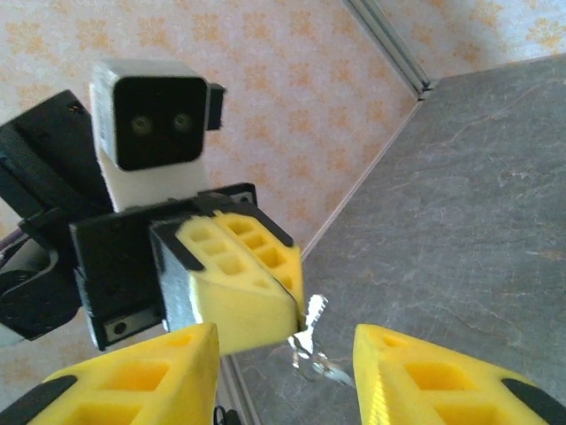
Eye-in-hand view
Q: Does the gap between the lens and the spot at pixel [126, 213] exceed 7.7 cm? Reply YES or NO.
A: YES.
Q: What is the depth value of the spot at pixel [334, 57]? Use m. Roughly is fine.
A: 0.72 m.
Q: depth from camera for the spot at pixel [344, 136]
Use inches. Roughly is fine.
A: 30 in.
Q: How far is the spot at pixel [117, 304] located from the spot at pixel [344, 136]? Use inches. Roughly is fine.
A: 27 in.
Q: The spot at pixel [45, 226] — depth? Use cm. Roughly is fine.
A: 22 cm.
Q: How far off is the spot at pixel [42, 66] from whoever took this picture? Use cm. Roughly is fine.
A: 55 cm.
